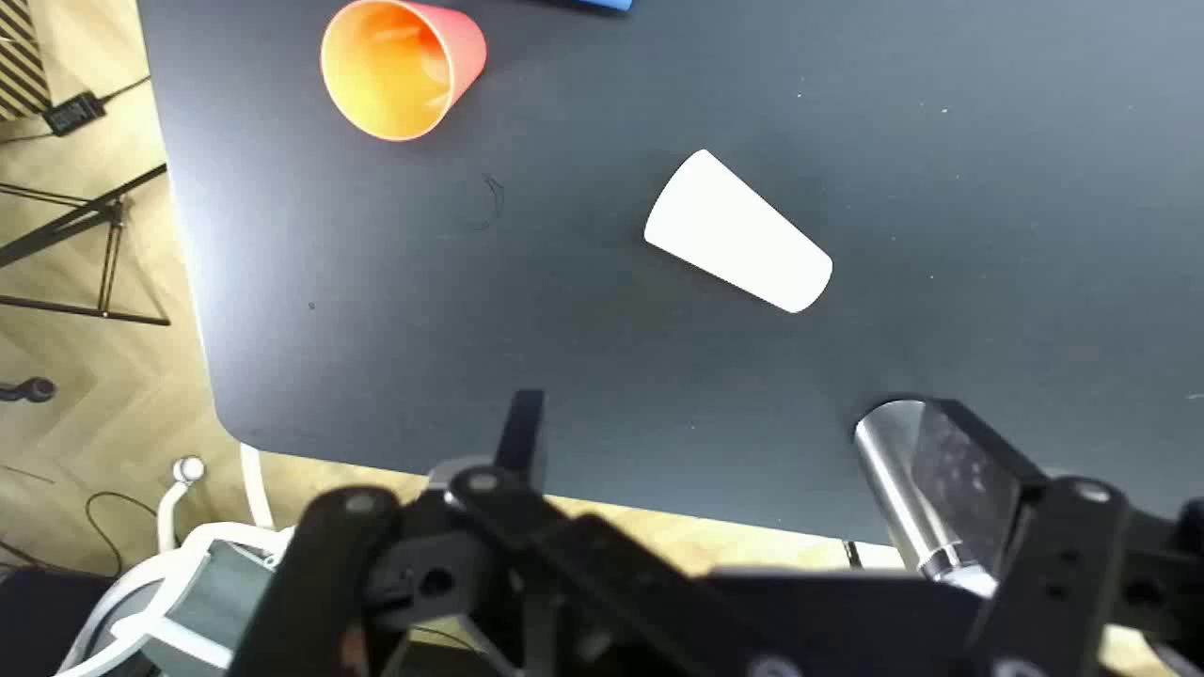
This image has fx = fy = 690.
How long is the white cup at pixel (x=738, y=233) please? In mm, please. 168mm.
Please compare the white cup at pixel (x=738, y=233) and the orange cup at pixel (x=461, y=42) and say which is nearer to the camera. The orange cup.
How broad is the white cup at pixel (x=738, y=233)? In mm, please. 80mm.
